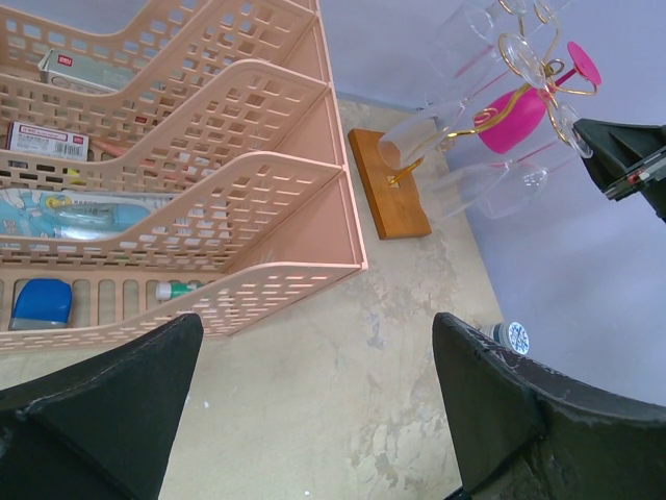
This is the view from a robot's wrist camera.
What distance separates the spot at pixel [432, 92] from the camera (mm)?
908
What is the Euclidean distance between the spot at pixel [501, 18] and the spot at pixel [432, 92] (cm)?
41.2
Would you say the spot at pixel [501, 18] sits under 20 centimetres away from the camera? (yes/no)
no
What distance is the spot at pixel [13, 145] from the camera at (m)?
0.417
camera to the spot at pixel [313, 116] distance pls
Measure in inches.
14.0
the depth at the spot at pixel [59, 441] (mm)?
71
